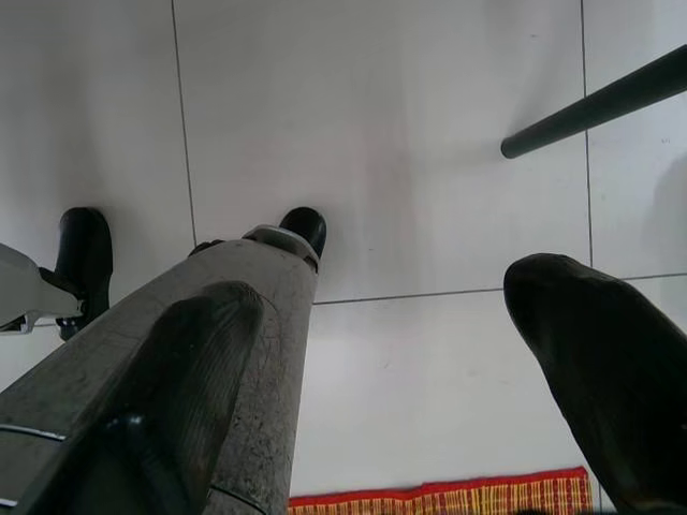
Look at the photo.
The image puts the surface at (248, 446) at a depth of 103 millimetres.
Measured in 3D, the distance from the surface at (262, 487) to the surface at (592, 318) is 78 millimetres.
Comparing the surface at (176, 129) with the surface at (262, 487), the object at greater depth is the surface at (176, 129).
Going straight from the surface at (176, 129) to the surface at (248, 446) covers 574 millimetres.
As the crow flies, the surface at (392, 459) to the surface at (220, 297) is 644 millimetres.
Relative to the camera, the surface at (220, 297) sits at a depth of 87 millimetres.
